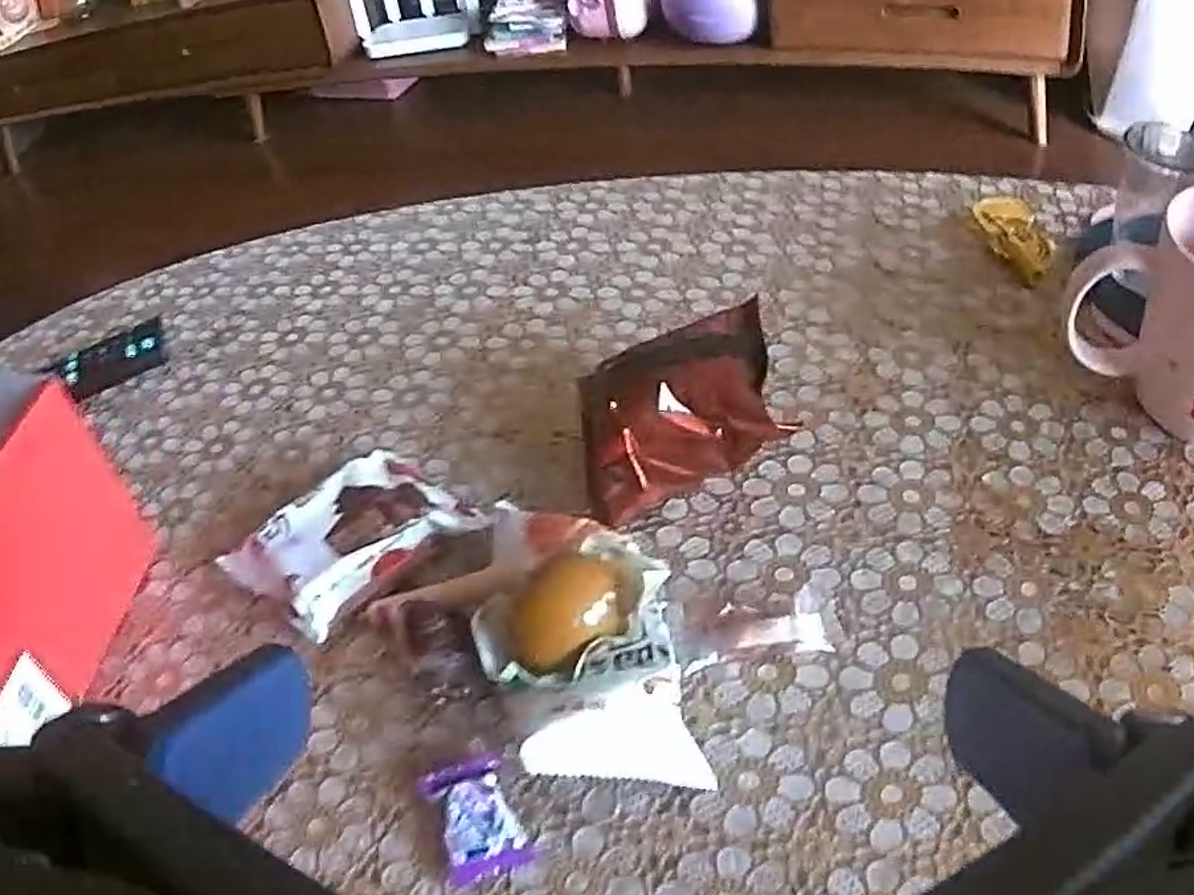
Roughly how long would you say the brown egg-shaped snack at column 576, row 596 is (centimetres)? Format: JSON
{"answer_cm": 4.7}

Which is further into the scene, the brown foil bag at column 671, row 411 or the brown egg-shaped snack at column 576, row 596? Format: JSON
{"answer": "brown foil bag"}

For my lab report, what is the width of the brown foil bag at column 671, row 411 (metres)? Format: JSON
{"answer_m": 0.079}

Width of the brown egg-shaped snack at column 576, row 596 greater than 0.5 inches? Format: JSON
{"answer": true}

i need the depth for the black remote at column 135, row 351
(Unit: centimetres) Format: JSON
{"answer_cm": 53.6}

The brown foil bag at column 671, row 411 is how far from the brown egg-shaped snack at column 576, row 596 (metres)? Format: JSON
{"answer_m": 0.095}

